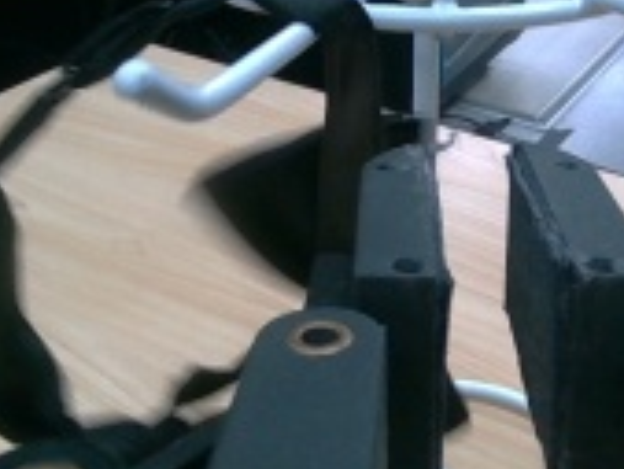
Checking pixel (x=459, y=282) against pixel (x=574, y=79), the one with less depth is pixel (x=459, y=282).
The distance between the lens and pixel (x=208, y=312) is 37cm.
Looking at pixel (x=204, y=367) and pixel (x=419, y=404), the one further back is pixel (x=204, y=367).
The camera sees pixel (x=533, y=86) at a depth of 192cm.
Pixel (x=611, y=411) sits 8cm from the camera.
